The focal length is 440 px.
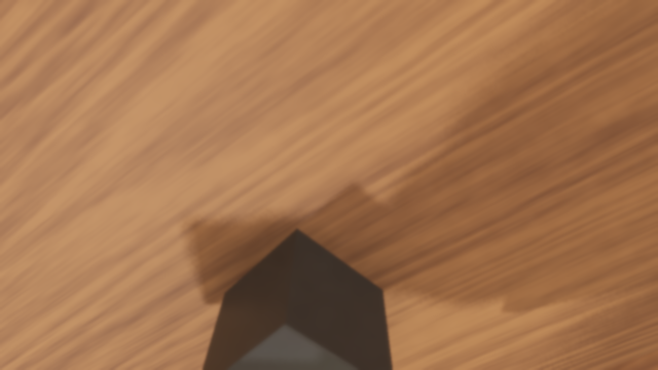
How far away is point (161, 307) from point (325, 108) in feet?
0.291

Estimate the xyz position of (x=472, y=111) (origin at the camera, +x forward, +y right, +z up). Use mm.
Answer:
(107, 35, 18)

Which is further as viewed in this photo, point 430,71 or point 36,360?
point 36,360

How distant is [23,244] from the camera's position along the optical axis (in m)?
0.131

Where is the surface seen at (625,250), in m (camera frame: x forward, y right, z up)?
(0.129, 0.087, -0.019)

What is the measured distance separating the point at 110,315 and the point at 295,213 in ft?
0.251

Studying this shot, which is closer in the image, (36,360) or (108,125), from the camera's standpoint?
(108,125)

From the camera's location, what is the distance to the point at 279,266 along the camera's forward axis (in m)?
0.119

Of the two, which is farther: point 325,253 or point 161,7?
point 325,253

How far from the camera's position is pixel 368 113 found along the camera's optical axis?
10.7cm

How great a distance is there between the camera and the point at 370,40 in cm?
9.8

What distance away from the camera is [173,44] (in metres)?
0.099

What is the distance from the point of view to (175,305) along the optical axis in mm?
144

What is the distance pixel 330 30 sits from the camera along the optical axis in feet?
0.319

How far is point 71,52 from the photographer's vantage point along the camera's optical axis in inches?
3.96

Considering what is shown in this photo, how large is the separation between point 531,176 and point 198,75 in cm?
8.8

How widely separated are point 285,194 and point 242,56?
0.127 feet
